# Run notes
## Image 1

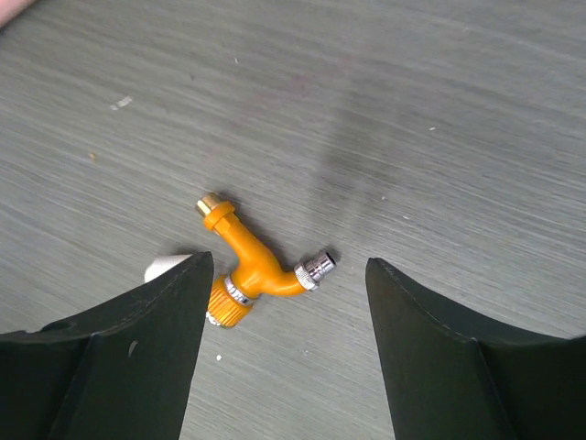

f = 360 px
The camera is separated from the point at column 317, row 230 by 0.278 m.
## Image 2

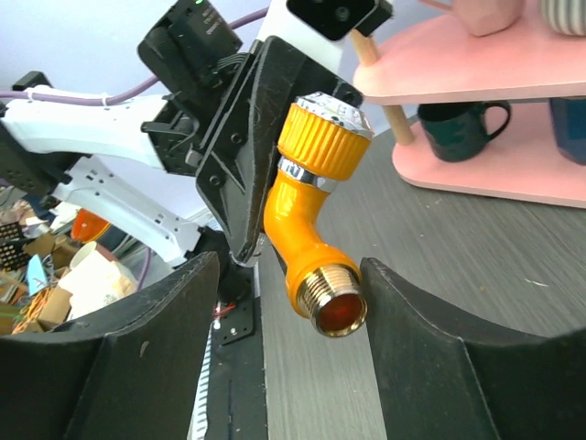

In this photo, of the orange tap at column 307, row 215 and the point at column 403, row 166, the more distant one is the point at column 403, row 166.
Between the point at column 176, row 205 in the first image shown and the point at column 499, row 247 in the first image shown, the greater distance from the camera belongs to the point at column 176, row 205 in the first image shown.
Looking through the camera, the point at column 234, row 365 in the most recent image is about 0.551 m away.
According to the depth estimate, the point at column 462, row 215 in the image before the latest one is 0.247 m from the camera.
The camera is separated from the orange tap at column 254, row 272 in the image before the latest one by 0.271 m.
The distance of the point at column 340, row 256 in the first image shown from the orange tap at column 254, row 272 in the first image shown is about 0.067 m.
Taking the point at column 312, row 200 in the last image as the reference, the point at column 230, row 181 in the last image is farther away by 0.060 m.
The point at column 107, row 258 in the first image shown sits 0.339 m from the camera.
